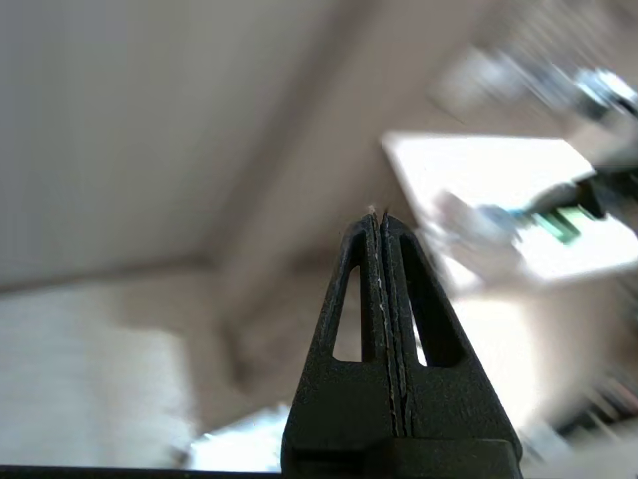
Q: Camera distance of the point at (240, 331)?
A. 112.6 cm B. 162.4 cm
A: A. 112.6 cm
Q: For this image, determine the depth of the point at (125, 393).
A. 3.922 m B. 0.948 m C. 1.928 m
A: B. 0.948 m
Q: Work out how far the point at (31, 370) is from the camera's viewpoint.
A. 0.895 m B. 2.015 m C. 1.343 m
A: A. 0.895 m
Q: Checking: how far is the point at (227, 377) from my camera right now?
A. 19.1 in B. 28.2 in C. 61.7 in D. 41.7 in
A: D. 41.7 in
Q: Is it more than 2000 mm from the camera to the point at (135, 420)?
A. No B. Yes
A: A. No
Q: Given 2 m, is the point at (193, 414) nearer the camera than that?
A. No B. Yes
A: B. Yes
